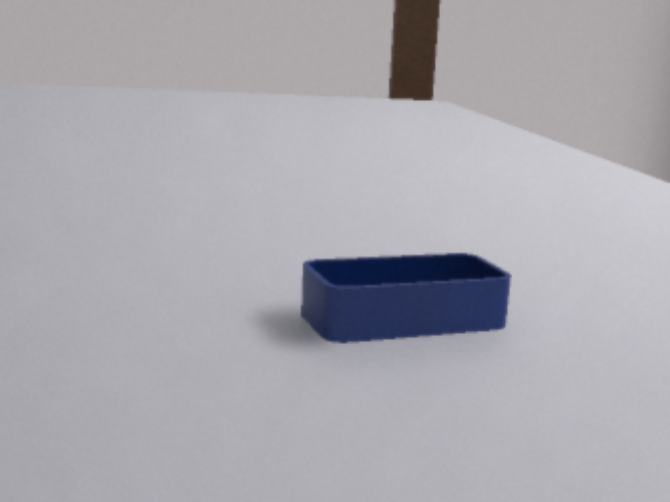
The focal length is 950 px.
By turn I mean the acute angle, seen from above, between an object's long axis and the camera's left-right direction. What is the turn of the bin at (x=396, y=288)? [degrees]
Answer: 19
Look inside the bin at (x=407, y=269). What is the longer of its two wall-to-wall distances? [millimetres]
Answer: 70
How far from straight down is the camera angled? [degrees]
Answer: 75
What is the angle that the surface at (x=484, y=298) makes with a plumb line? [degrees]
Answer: 0
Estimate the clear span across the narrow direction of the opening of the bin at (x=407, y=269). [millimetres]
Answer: 33
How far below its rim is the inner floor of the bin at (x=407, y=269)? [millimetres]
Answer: 18
